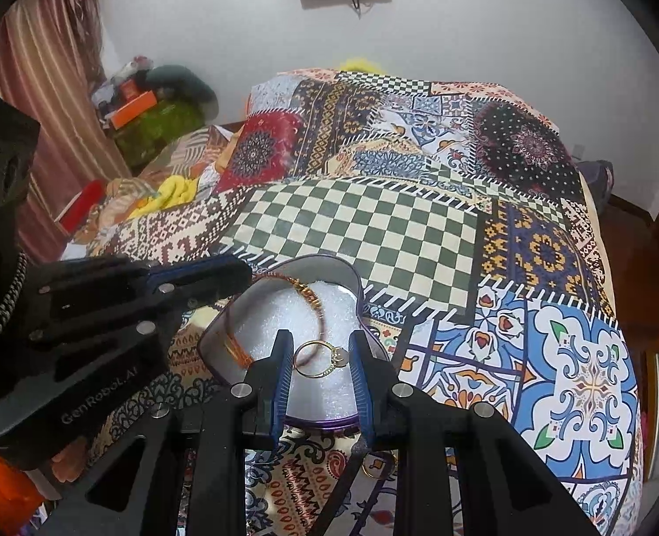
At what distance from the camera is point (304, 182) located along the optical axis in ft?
0.819

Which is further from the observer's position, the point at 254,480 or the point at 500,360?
the point at 500,360

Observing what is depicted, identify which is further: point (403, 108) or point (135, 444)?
point (403, 108)

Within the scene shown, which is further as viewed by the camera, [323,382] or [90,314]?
[323,382]

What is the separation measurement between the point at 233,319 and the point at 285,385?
0.067 meters

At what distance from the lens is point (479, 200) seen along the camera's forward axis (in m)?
0.219

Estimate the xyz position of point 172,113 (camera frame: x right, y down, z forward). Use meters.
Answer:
(-0.892, -0.905, 1.189)

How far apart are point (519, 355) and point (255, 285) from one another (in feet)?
0.574

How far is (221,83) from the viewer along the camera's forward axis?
1251 mm

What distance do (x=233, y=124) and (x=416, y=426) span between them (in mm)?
1010

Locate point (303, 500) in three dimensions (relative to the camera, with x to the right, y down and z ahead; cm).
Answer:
(-1.1, 11.7, 9.9)

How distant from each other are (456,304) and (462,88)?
62.0 centimetres

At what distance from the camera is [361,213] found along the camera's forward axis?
0.221 m

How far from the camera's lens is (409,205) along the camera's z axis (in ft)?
0.717

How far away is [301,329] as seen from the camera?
0.149m

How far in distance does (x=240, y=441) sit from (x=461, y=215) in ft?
0.727

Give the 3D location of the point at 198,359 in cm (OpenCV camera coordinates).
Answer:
(-8.6, 6.1, 15.8)

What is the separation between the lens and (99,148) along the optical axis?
3.726ft

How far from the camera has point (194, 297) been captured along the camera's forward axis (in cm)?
10.6

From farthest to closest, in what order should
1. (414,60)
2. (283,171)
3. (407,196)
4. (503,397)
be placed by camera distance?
(414,60)
(283,171)
(407,196)
(503,397)

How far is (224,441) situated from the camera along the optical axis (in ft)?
0.185

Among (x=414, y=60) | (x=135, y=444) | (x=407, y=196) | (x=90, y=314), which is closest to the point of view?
(x=135, y=444)

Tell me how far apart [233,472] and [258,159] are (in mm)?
544
